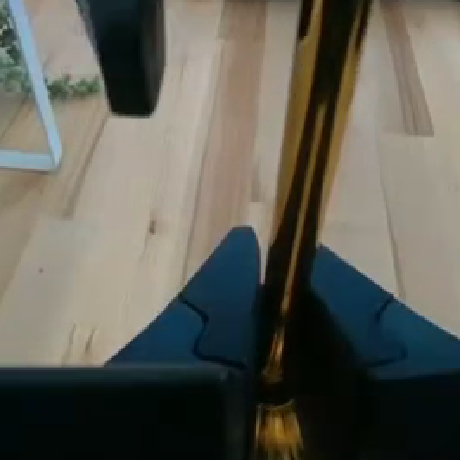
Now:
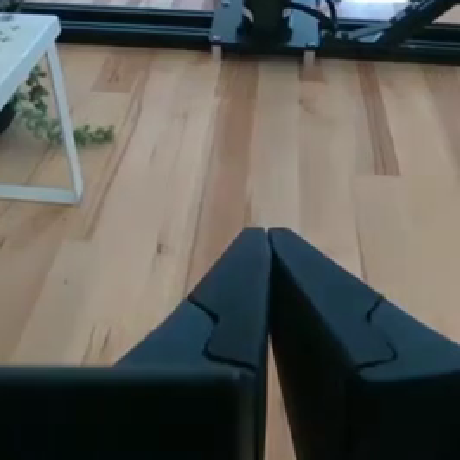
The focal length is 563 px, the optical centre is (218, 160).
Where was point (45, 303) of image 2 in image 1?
[16, 296]
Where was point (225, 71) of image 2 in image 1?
[229, 9]
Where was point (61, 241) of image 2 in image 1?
[36, 217]
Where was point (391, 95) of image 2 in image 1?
[421, 37]
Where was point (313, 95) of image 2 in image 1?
hidden
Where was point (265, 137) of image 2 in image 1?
[275, 88]
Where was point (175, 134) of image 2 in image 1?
[171, 84]
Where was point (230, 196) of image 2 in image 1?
[236, 160]
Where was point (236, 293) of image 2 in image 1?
on the gripper
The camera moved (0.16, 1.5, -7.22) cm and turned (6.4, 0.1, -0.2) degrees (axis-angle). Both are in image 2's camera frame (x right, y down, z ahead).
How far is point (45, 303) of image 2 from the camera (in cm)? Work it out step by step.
In image 1: (16, 296)
Lens distortion: small
With the camera's turn undone = (16, 296) rotated by (-6.4, -0.1, 0.2) degrees = (7, 364)
Disparity in y = 364 - 303 = 61 px
Pixels from centre = 364 - 160 = 204 px
Depth = (focal length * move down - pixels from centre * move ahead) / disparity = (563 * 1.5 - 204 * (-7.22)) / 61 = (844.5 - (-1472.88)) / 61 = 2317.38 / 61 = 38.0 cm
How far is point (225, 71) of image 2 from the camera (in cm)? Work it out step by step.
In image 1: (229, 9)
Lens distortion: small
With the camera's turn undone = (229, 9) rotated by (-6.4, -0.1, 0.2) degrees = (228, 75)
Disparity in y = 75 - 71 = 4 px, too small to triangulate
Depth by eye: about 64.2 cm
